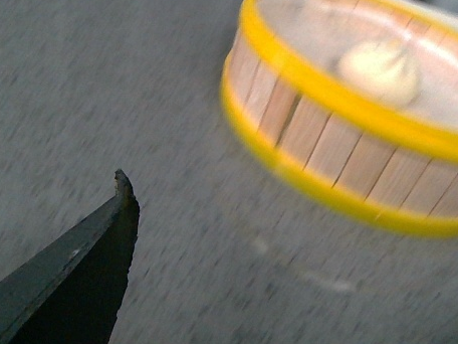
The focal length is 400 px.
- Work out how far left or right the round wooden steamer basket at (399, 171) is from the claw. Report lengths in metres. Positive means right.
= 0.06
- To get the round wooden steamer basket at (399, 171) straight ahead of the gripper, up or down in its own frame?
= down
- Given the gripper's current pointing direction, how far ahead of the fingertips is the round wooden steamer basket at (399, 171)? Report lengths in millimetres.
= 80
